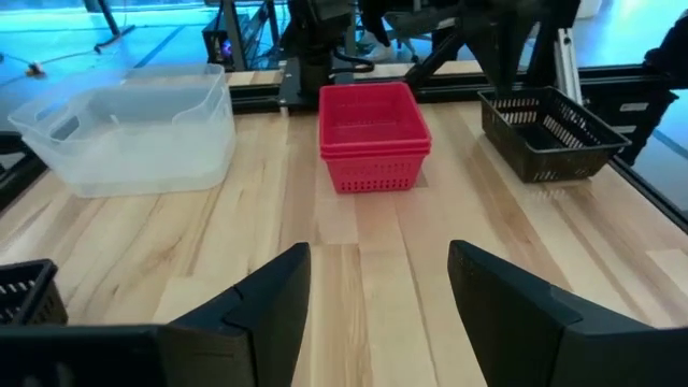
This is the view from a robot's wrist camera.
How far off is pixel 657,162 from whoever took this picture? Reply in plain English. Answer: Looking through the camera, pixel 657,162 is about 174.1 centimetres away.
Tell me the distance from the viewpoint to pixel 390,319. Reply in plain English. Answer: Judging by eye, pixel 390,319 is 27.6 centimetres from the camera.
how far away is pixel 398,166 from the camera in this shot
Reply in plain English. Answer: The distance between the camera and pixel 398,166 comes out to 36.8 centimetres.
How far does the camera sit from pixel 243,108? Reply in plain English. Answer: Pixel 243,108 lies at roughly 55.6 centimetres from the camera.
How far is pixel 177,286 from where the picture was taken? Reply in plain English. Answer: Pixel 177,286 has a depth from the camera of 30.6 centimetres.
Which is further off, pixel 174,49 or pixel 80,316? Reply in plain English. Answer: Of pixel 174,49 and pixel 80,316, the more remote from the camera is pixel 174,49.
